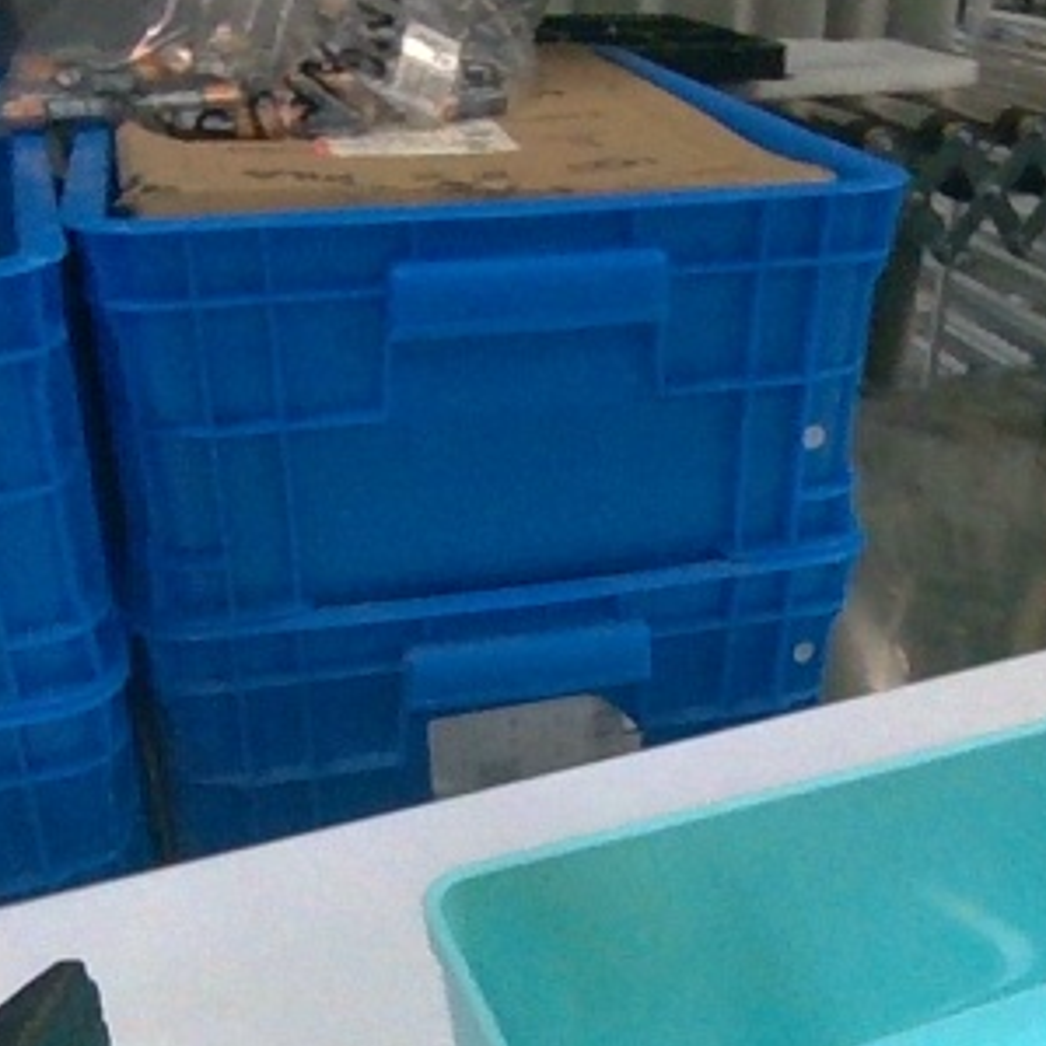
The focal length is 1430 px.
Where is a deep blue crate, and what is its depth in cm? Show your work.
Pixel: (295, 729)
Edge pixels: (164, 746), (824, 648)
Span in pixels = √((824 - 164)² + (746 - 648)²) = 667 px
True span ≈ 30.0 cm
Distance from the camera = focal length × true span / span in pixels = 1430 × 30.0 / 667 = 64.3 cm
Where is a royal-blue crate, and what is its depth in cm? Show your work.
Pixel: (474, 397)
Edge pixels: (106, 390), (871, 280)
Span in pixels = √((871 - 106)² + (390 - 280)²) = 773 px
True span ≈ 30.5 cm
Distance from the camera = focal length × true span / span in pixels = 1430 × 30.5 / 773 = 56.4 cm
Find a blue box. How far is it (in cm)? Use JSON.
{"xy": [1002, 942], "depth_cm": 43.6}
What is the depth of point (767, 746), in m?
0.587
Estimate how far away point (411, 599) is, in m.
0.589
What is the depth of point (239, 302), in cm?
50.6
